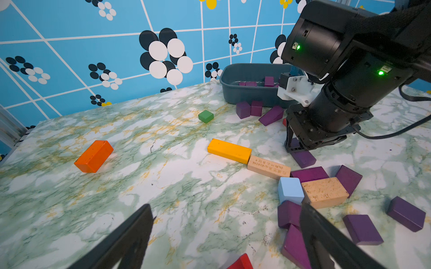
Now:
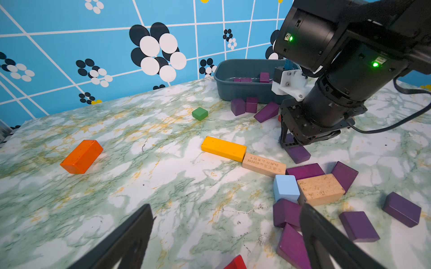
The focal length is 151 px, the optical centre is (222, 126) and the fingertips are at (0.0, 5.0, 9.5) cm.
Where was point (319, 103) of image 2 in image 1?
[325, 108]
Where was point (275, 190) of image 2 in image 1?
[280, 192]
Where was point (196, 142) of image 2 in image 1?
[202, 144]
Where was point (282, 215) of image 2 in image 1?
[286, 217]
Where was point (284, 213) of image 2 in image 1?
[289, 214]
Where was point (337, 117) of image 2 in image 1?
[343, 123]
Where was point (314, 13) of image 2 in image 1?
[321, 24]
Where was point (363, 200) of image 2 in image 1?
[367, 204]
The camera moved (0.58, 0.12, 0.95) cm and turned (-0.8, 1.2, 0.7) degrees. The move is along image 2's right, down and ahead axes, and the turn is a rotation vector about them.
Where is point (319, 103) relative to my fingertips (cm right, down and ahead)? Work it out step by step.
In image 1: (325, 108)
Lens distortion: small
Corrected for the turn = (325, 108) rotated by (0.8, -1.2, -0.7) degrees = (320, 105)
Shift in y = 105 − 103 = 2 px, too small to triangulate
Estimated depth ≈ 19.8 cm
Right of the camera ≈ 12.6 cm
Down from the camera ≈ -2.8 cm
Offset = (right, down, depth) − fingertips = (12.6, -2.8, 19.8) − (0.0, 5.0, 9.5) = (12.6, -7.8, 10.3) cm
Between the fingers? no
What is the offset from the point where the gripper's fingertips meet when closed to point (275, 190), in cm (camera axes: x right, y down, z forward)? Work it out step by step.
In image 1: (280, 192)
Lens distortion: small
Corrected for the turn = (280, 192) rotated by (0.8, -1.2, -0.7) degrees = (277, 188)
Shift in x = 277 − 275 = 2 px, too small to triangulate
Estimated depth ≈ 23.8 cm
Right of the camera ≈ 8.3 cm
Down from the camera ≈ 9.5 cm
Offset = (right, down, depth) − fingertips = (8.3, 9.5, 23.8) − (0.0, 5.0, 9.5) = (8.3, 4.5, 14.3) cm
Between the fingers? no
